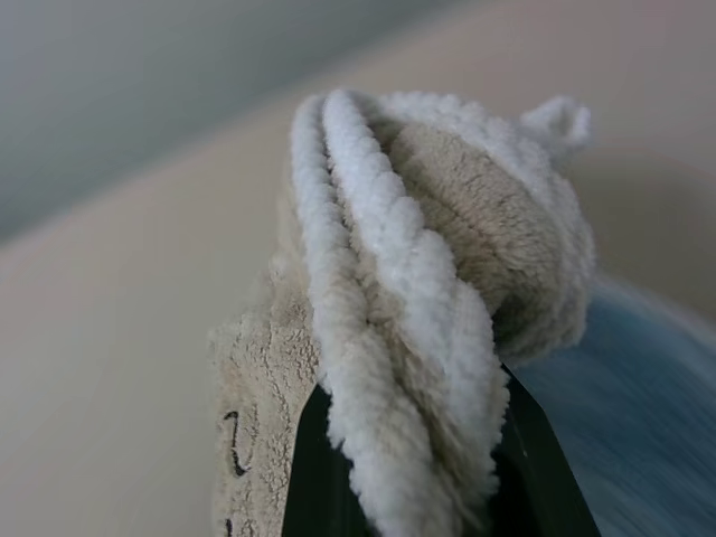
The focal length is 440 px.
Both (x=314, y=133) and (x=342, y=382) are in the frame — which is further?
(x=314, y=133)

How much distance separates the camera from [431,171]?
89 mm

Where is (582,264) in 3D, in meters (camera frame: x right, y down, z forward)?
(0.041, -0.001, 0.077)

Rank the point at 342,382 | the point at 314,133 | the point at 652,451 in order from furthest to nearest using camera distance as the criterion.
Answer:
the point at 652,451 → the point at 314,133 → the point at 342,382

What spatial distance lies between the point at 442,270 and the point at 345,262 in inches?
0.61

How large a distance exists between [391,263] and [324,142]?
0.04 m

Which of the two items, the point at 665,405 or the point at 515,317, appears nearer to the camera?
the point at 515,317

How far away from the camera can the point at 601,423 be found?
15.7cm

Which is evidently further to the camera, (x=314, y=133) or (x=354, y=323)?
(x=314, y=133)

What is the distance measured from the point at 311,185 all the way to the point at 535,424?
0.187 ft

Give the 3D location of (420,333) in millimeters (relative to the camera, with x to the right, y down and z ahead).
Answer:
(9, 9, 61)

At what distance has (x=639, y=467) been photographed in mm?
151

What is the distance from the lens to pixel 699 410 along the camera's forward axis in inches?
5.95

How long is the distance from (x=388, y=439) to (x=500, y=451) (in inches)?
0.65

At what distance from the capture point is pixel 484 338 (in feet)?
0.20

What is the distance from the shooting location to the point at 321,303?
0.215ft

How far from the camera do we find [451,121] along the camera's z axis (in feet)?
0.31

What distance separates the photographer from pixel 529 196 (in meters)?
0.08

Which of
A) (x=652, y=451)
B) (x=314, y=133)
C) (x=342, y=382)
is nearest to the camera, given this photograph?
(x=342, y=382)

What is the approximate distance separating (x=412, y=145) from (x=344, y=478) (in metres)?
0.07

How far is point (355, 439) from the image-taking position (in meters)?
0.06

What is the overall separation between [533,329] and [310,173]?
0.05 m

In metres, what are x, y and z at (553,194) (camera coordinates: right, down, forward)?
(0.037, -0.014, 0.080)
